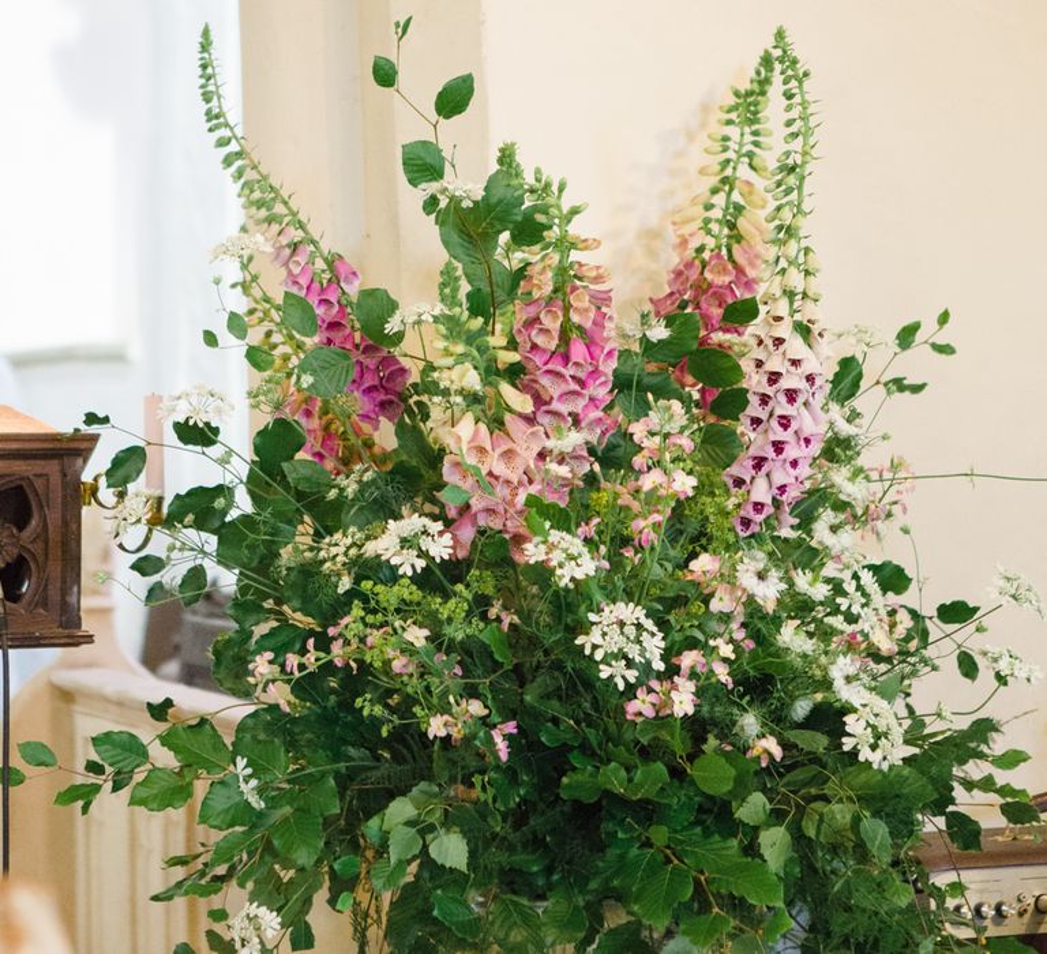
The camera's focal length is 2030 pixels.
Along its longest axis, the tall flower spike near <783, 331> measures 0.5 m.
